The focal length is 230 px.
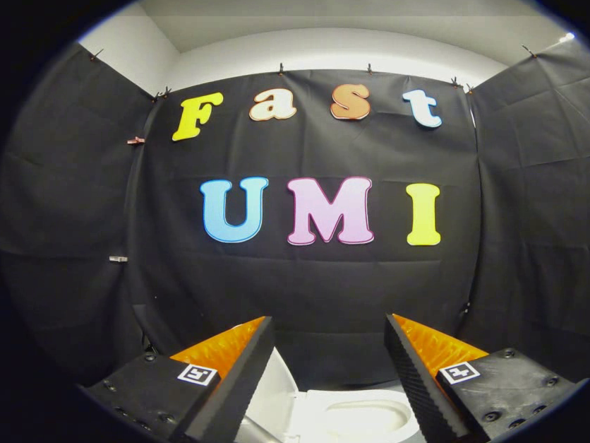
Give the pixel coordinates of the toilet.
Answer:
(333, 419)

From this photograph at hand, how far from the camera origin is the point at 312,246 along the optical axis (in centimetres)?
93.3

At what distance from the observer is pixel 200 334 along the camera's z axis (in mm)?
969

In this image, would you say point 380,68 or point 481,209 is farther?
point 380,68

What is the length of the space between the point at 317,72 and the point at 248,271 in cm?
122.8

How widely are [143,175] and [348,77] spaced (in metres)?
1.277

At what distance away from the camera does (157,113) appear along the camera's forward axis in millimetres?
1141

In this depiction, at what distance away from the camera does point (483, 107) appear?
731 millimetres

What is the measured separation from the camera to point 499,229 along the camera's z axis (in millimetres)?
727

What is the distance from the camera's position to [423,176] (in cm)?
89.8

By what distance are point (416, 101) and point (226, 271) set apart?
4.313 ft

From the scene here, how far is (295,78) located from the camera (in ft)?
3.462

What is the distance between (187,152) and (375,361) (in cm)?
150.2

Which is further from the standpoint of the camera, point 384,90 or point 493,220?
point 384,90

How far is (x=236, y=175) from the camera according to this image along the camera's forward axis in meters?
1.017

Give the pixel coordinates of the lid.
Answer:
(277, 398)

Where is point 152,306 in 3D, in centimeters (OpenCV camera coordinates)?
(-78.2, 50.4, 98.2)

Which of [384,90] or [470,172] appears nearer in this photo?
[470,172]

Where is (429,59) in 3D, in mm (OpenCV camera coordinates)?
(809, -1245, 952)
